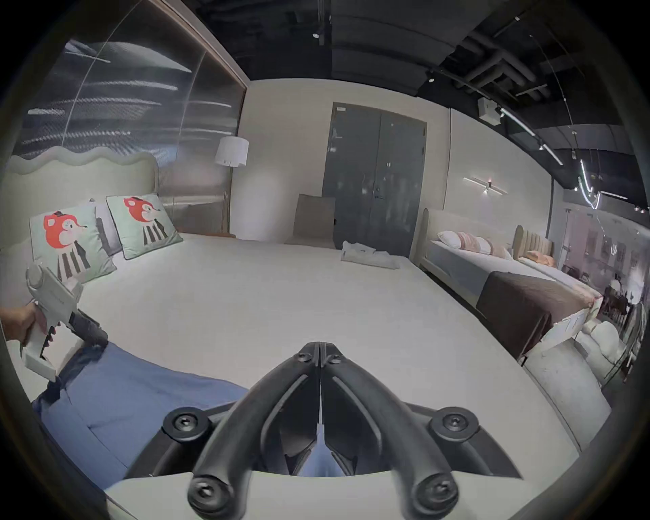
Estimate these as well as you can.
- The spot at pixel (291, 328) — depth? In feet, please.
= 1.4
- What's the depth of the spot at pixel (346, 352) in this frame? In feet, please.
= 1.2
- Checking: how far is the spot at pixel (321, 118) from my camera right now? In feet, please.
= 7.4
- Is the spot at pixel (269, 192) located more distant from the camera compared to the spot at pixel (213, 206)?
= Yes.
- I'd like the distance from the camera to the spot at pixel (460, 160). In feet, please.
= 7.6
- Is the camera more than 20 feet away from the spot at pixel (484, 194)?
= No.
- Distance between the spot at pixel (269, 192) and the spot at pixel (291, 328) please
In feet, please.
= 8.2
